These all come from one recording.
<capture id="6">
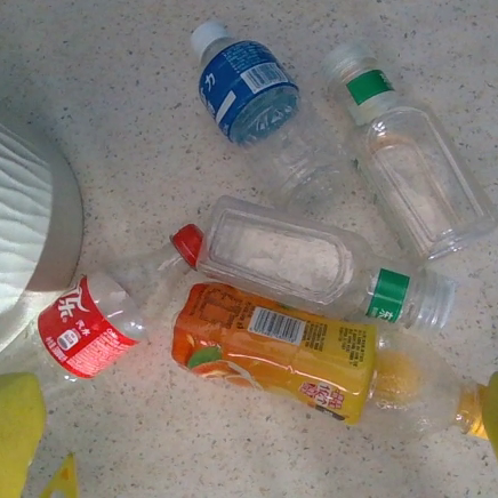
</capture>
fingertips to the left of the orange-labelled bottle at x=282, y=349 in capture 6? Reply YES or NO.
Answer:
YES
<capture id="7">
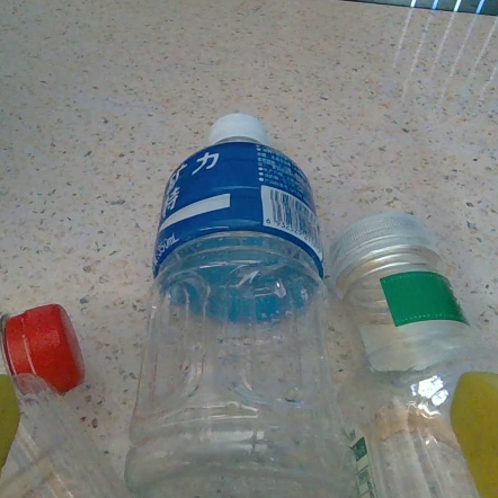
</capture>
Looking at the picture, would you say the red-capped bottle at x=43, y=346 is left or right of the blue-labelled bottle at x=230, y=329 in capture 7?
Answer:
left
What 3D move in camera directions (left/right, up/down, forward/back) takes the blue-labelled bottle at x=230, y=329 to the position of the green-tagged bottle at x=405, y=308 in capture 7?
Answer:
right 0.056 metres, up 0.003 metres and forward 0.017 metres
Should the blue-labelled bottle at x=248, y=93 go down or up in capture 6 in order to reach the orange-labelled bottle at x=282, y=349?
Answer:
down
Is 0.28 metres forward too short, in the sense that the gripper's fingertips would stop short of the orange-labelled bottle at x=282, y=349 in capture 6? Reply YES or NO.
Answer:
NO
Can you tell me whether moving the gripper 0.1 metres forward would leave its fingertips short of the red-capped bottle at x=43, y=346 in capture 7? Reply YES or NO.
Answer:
NO
